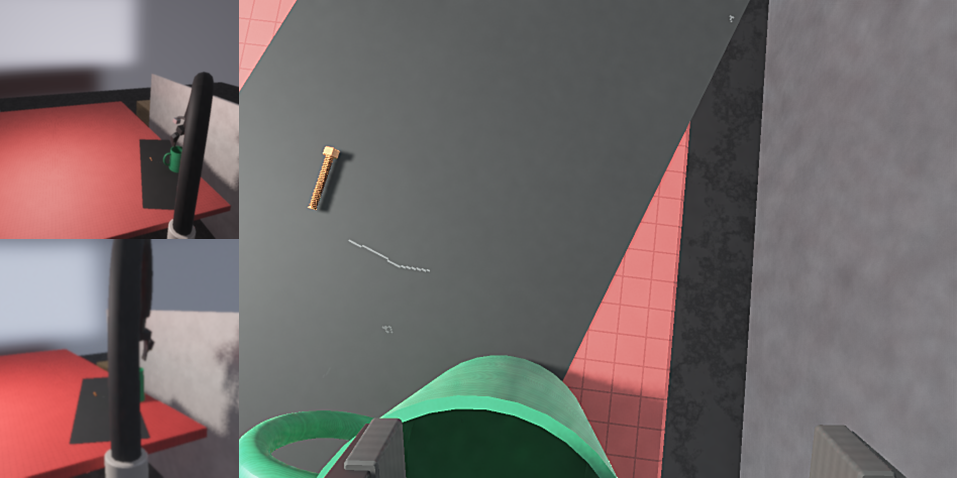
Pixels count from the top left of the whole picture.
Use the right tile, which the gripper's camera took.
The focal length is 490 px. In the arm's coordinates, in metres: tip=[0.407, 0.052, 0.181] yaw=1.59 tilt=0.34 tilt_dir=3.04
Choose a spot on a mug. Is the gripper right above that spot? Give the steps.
Mug: pixel (455, 432)
Going straight down, the gripper lands at: (563, 382)
Offset right in the picture ≈ -0.046 m
Offset up in the picture ≈ -0.021 m
Picture right, in the arm's axes = (cos(yaw), sin(yaw)) = (cos(1.59), sin(1.59)) = (-0.019, 1.000)
Picture up, in the arm's axes = (-sin(yaw), cos(yaw)) = (-1.000, -0.019)
Move = offset right * picture right + offset up * picture up = -0.046 * (-0.019, 1.000) + (-0.021) * (-1.000, -0.019) = (0.022, -0.046) m
Goal = tip + move = (0.407, 0.052) + (0.022, -0.046) = (0.429, 0.006) m
Length of the move = sqrt(0.022^2 + (-0.046)^2) = 0.051 m
Lined up (within 0.02 m)? 0.051 >= 0.02, so no
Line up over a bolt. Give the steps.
Bolt: pixel (323, 176)
Going straight down, the gripper lands at: (563, 382)
Offset right in the picture ≈ -0.110 m
Offset up in the picture ≈ 0.094 m
Picture right, in the arm's axes = (cos(yaw), sin(yaw)) = (cos(1.59), sin(1.59)) = (-0.019, 1.000)
Picture up, in the arm's axes = (-sin(yaw), cos(yaw)) = (-1.000, -0.019)
Move = offset right * picture right + offset up * picture up = -0.110 * (-0.019, 1.000) + 0.094 * (-1.000, -0.019) = (-0.092, -0.112) m
Goal = tip + move = (0.407, 0.052) + (-0.092, -0.112) = (0.315, -0.060) m
Length of the move = sqrt((-0.092)^2 + (-0.112)^2) = 0.145 m
Lined up before the move (within 0.02 m)? 0.145 >= 0.02, so no
